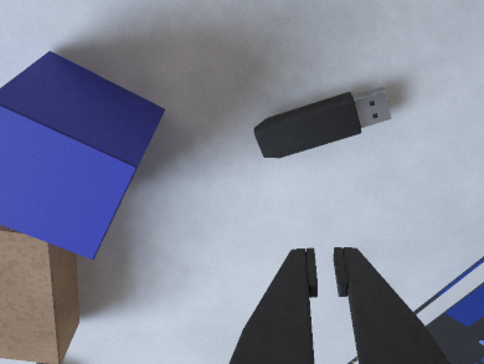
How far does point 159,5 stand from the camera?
0.166 meters

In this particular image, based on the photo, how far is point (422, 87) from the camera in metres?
0.174

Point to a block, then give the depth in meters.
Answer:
(59,153), 0.146 meters

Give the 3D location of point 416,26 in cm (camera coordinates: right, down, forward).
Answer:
(6.2, -5.4, 16.3)

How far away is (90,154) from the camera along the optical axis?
146 mm

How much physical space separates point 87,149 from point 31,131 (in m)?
0.016

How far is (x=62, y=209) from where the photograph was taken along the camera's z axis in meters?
0.157

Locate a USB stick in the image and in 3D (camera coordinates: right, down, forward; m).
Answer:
(321, 123), at (0.030, -0.022, 0.176)

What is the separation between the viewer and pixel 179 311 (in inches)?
9.64

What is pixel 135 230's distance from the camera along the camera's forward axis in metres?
0.218

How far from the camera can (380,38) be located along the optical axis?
16.6 cm

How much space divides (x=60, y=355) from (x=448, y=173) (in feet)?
0.644

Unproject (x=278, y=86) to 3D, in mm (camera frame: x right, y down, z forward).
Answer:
(14, -36, 178)

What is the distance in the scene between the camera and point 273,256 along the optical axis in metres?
0.222
